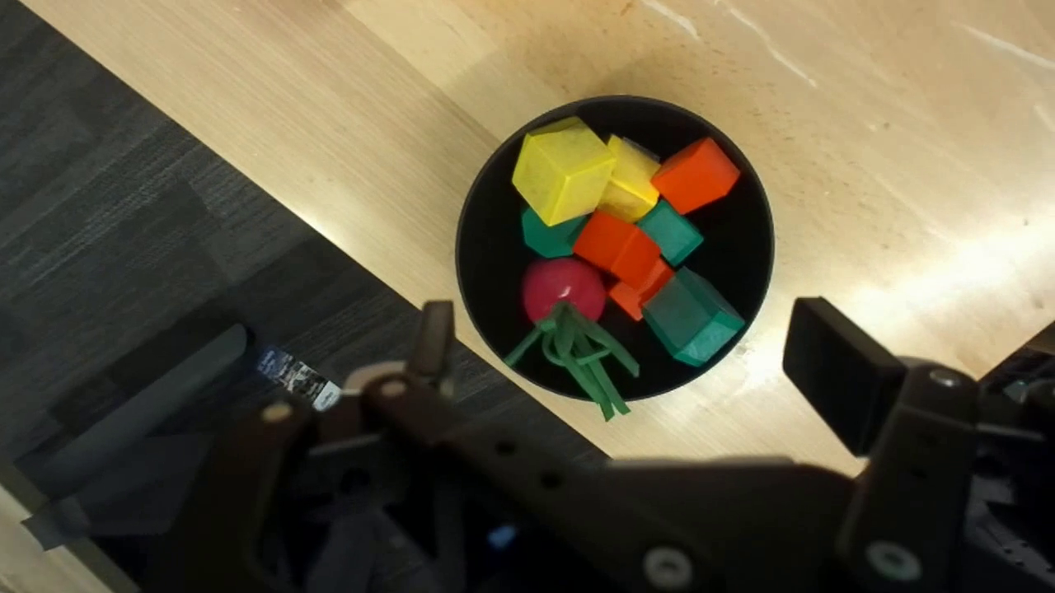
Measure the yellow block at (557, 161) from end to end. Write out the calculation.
Physical span ≈ 5.2 cm
Edge pixels: (533, 131), (593, 208)
Span in pixels = √((593 - 533)² + (208 - 131)²) = 98 px
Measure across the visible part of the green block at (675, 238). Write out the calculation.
Physical span ≈ 3.4 cm
Edge pixels: (649, 211), (690, 253)
Span in pixels = √((690 - 649)² + (253 - 211)²) = 59 px
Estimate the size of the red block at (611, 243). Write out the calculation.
Physical span ≈ 4.5 cm
Edge pixels: (584, 227), (652, 268)
Span in pixels = √((652 - 584)² + (268 - 227)²) = 79 px
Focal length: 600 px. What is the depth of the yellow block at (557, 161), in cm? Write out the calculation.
Depth = focal length · physical span / span in pixels = 600 · 5.2 / 98 = 31.8 cm
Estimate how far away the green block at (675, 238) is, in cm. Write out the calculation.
Depth = focal length · physical span / span in pixels = 600 · 3.4 / 59 = 34.6 cm
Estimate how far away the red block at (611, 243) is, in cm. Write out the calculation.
Depth = focal length · physical span / span in pixels = 600 · 4.5 / 79 = 34.2 cm
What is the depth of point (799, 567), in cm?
7.6
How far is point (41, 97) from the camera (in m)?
1.258
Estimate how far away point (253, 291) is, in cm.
131.4
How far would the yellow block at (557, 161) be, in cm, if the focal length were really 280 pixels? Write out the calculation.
Depth = focal length · physical span / span in pixels = 280 · 5.2 / 98 = 14.9 cm
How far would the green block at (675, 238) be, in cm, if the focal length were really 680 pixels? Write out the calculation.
Depth = focal length · physical span / span in pixels = 680 · 3.4 / 59 = 39.2 cm
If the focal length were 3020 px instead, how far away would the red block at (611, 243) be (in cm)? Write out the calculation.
Depth = focal length · physical span / span in pixels = 3020 · 4.5 / 79 = 172.0 cm
